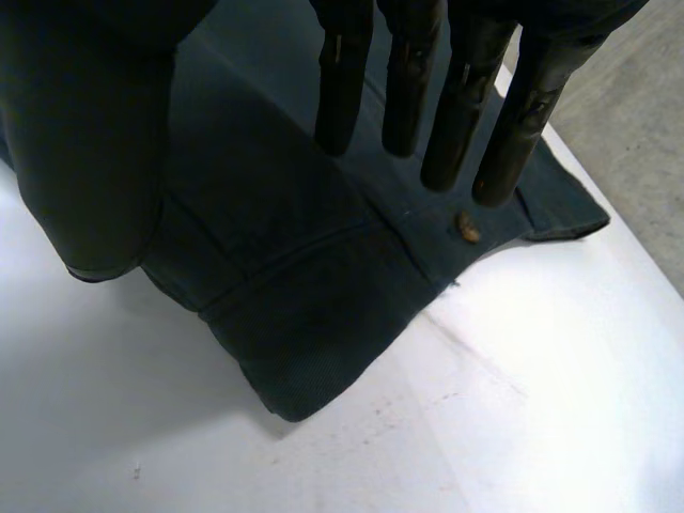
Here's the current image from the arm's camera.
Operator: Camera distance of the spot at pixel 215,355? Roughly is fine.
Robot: ~13 centimetres
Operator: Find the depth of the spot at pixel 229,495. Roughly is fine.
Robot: ~11 centimetres
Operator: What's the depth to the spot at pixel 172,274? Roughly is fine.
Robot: ~13 centimetres
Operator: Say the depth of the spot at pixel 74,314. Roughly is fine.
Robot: ~11 centimetres
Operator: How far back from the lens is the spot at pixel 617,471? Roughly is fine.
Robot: ~22 centimetres
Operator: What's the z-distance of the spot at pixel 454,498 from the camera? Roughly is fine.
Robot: ~15 centimetres
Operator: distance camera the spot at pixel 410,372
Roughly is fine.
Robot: ~17 centimetres
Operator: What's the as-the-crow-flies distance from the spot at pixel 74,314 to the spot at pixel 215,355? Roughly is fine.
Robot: ~4 centimetres
